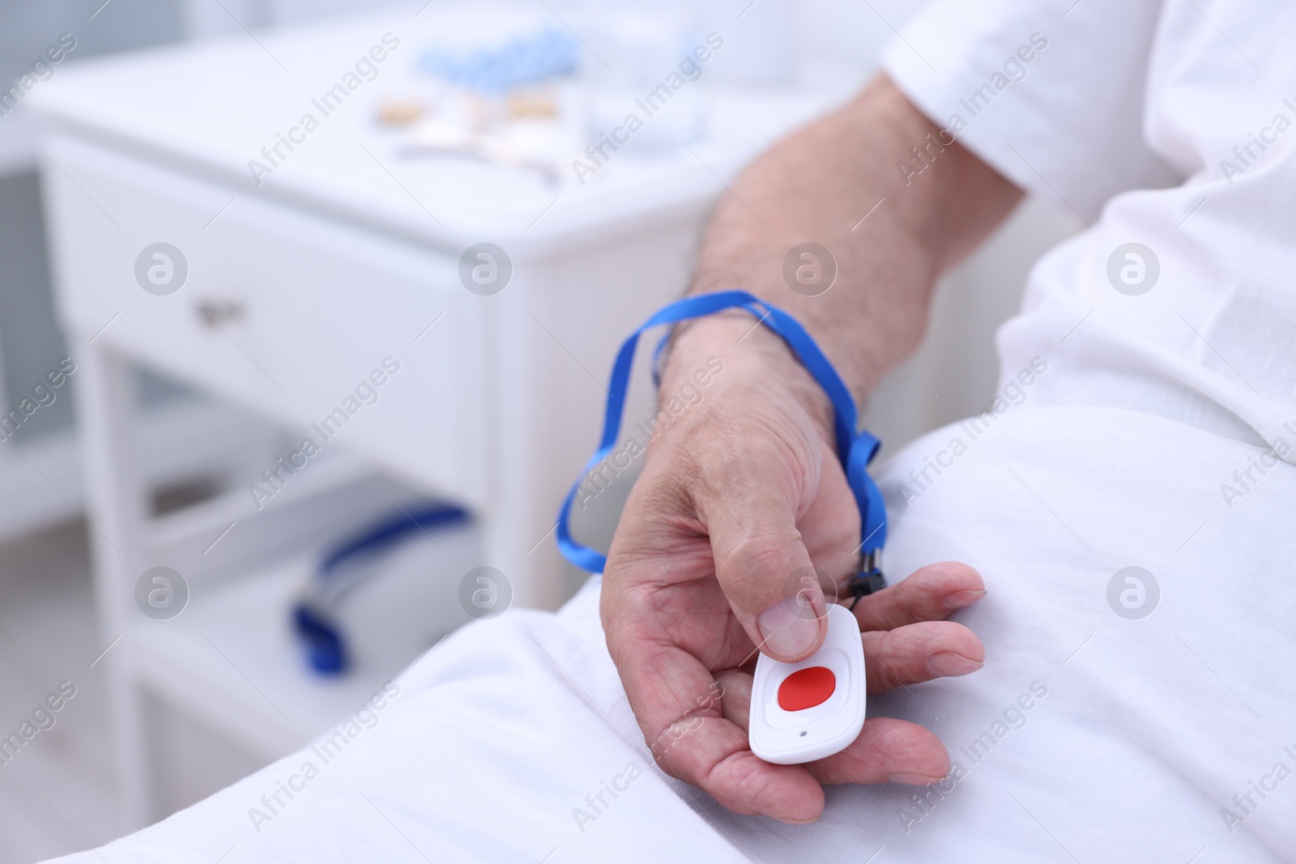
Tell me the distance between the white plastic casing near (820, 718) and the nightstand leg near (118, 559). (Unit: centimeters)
Around 79.0 centimeters.
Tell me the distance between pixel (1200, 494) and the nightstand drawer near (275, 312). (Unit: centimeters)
Around 61.0 centimeters.
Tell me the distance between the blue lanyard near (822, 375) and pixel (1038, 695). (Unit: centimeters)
Around 19.9 centimeters.
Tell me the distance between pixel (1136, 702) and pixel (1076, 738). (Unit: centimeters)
Around 2.5 centimeters.
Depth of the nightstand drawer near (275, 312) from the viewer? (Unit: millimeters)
1082 millimeters from the camera.
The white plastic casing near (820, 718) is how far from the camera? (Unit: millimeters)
About 627 millimeters.
